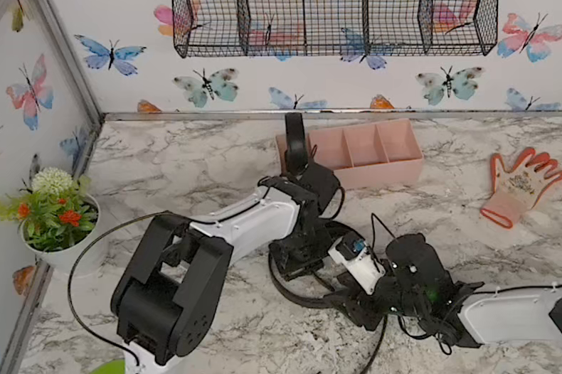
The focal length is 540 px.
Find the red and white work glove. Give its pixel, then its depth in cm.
(515, 189), 109.1 cm
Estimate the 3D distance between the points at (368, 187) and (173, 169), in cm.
41.5
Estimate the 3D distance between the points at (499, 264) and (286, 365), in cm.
42.7
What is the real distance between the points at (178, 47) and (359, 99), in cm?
48.0
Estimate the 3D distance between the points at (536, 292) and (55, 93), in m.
0.999
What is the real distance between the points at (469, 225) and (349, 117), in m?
0.383
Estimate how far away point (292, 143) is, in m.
1.000
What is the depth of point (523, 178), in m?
1.096
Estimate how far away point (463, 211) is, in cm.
106.9
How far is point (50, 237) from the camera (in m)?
0.858
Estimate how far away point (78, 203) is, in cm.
91.4
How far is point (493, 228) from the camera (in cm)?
104.5
